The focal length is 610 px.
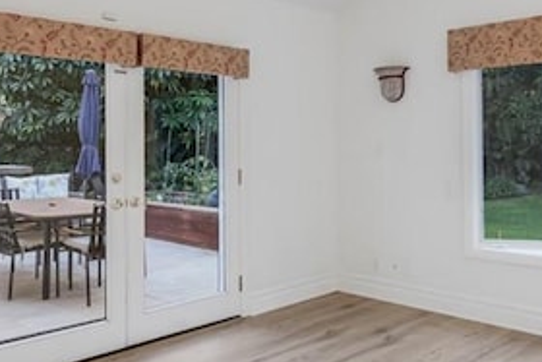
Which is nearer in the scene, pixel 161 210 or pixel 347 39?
pixel 161 210

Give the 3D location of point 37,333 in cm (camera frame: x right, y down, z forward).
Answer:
(-131, 86, 377)

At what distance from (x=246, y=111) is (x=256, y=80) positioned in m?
0.27

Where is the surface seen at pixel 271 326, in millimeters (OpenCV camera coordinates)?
(29, 1038, 4546)

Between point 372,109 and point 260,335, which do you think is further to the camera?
point 372,109

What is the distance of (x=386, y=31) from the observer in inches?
195

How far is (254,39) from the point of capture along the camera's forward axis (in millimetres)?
4764

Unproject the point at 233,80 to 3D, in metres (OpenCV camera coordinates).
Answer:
(-0.27, -0.78, 4.66)

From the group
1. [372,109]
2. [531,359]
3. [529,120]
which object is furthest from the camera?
[372,109]

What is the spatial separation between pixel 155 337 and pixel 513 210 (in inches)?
108

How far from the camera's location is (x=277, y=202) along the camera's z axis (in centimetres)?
502

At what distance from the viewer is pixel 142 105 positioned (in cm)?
411

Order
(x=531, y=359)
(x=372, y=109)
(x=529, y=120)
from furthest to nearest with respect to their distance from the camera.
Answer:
(x=372, y=109) > (x=529, y=120) > (x=531, y=359)

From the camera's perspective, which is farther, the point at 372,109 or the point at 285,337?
the point at 372,109

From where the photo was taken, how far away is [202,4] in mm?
4425

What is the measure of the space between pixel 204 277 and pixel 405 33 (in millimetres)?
2477

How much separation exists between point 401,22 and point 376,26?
0.86 ft

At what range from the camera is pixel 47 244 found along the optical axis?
12.8ft

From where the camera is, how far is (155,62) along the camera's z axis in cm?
407

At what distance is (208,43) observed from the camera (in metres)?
4.42

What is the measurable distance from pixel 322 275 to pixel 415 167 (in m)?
1.30

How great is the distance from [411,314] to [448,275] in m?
0.41

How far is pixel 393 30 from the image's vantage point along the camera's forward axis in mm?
4900
